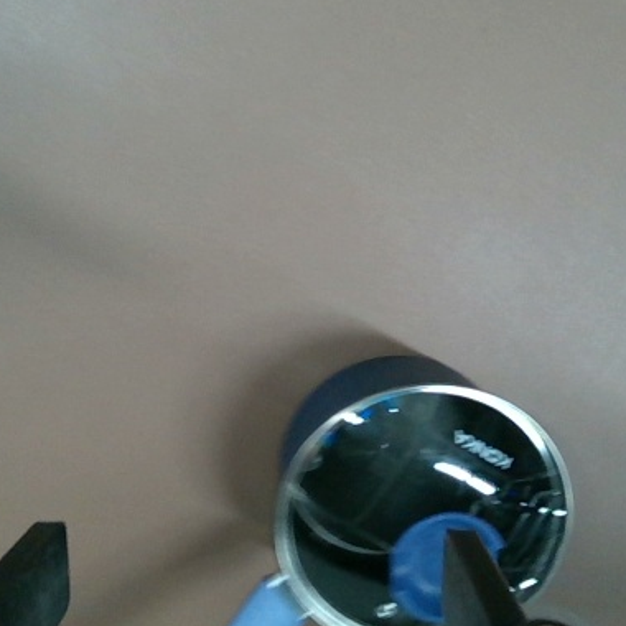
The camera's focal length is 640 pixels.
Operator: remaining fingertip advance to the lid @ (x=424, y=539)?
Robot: Around 15.1cm to go.
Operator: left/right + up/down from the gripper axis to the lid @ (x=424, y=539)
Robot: It's 7.4cm to the right and 6.0cm down.
